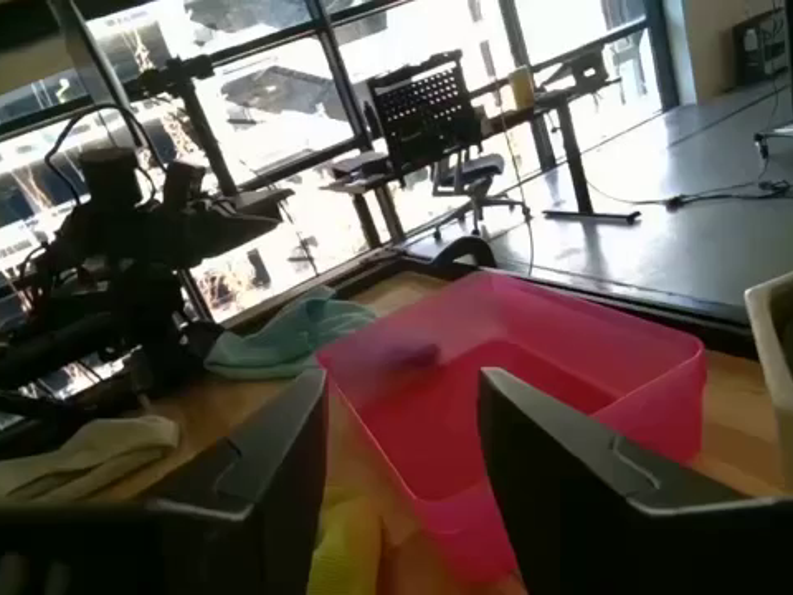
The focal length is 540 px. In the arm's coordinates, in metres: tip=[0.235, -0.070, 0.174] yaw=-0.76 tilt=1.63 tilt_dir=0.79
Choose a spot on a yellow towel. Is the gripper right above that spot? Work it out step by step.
Yellow towel: pixel (346, 556)
Spot straight below the gripper: below the image
Offset right in the image ≈ -0.078 m
Offset up in the image ≈ 0.160 m
Image right, in the arm's axes = (cos(yaw), sin(yaw)) = (cos(-0.76), sin(-0.76)) = (0.725, -0.689)
Image up, in the arm's axes = (-sin(yaw), cos(yaw)) = (0.689, 0.725)
Move = offset right · image right + offset up · image up = -0.078 · (0.725, -0.689) + 0.160 · (0.689, 0.725) = (0.054, 0.170) m
New position = tip + move = (0.235, -0.070) + (0.054, 0.170) = (0.289, 0.100) m
Distance to move = √(0.054² + 0.170²) = 0.178 m
Lined up (within 0.02 m)? 0.178 ≥ 0.02, so no
